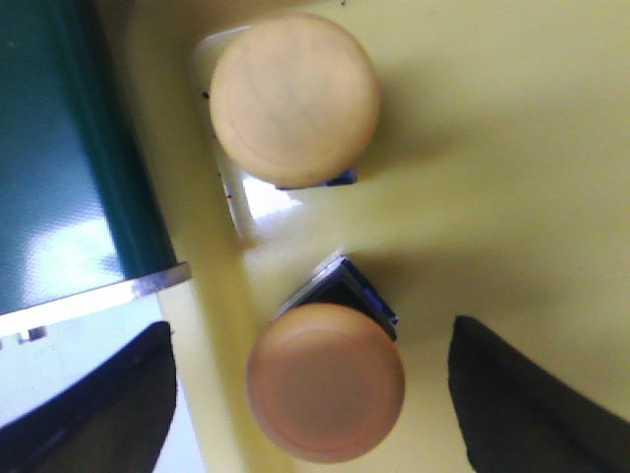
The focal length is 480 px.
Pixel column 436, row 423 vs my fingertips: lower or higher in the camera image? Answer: lower
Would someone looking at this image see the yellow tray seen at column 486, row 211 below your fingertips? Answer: no
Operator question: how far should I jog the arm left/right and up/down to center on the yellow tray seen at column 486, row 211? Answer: 6.3 cm to the right, then 1.1 cm up
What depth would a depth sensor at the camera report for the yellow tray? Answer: 18.6 cm
